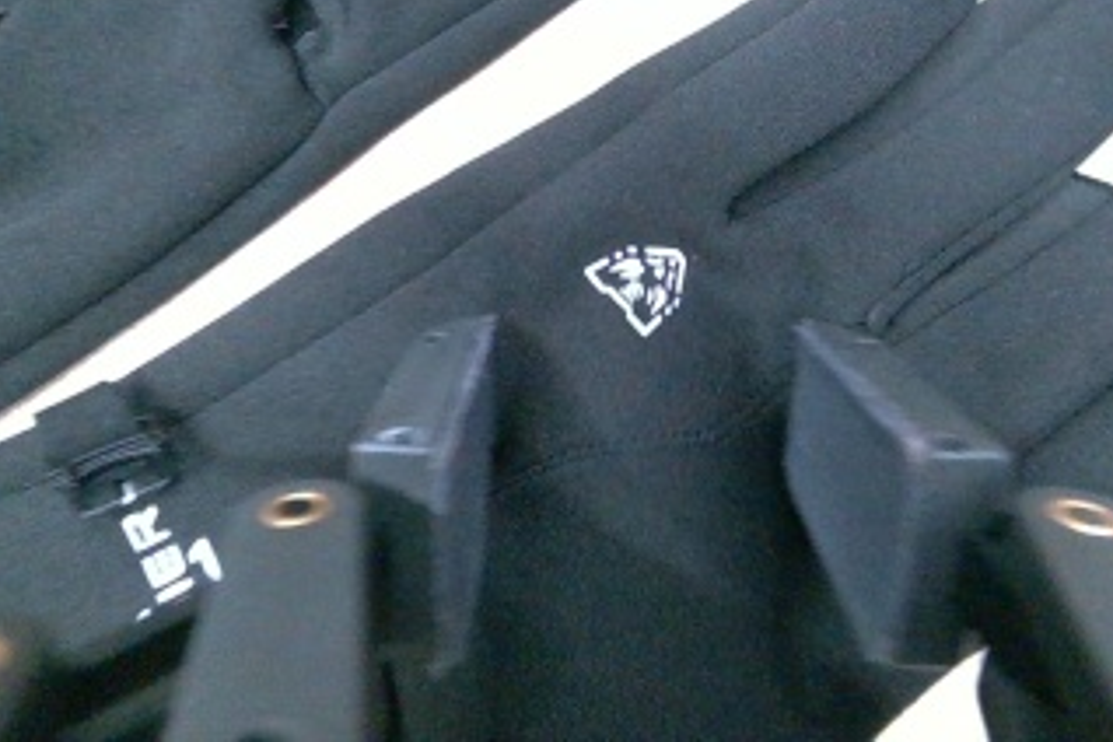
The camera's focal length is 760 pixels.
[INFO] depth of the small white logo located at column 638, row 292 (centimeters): 9
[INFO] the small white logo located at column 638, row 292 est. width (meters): 0.01
